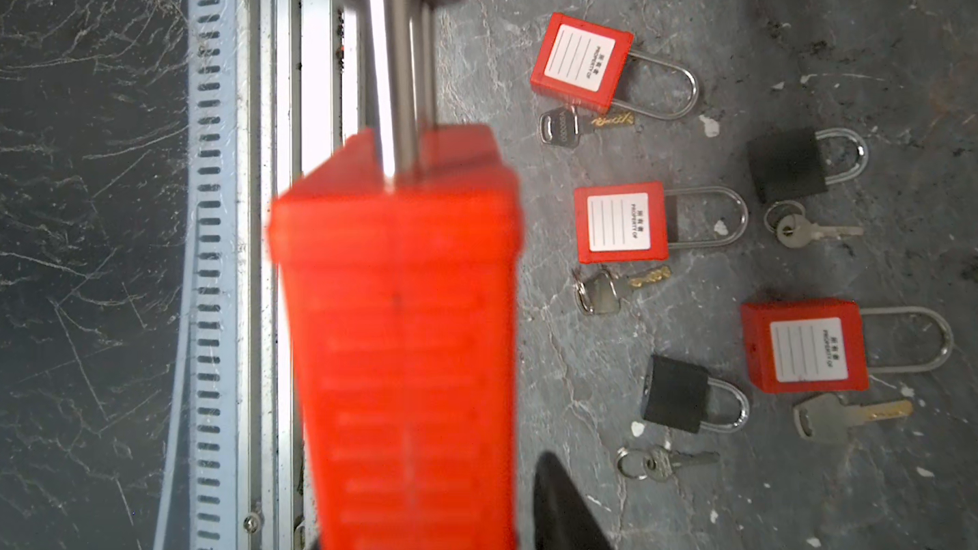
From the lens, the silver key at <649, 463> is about 0.252 meters away.
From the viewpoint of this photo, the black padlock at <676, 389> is 0.242 meters away.
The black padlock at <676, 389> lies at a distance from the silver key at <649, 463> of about 0.044 meters.
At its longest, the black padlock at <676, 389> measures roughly 0.055 meters.
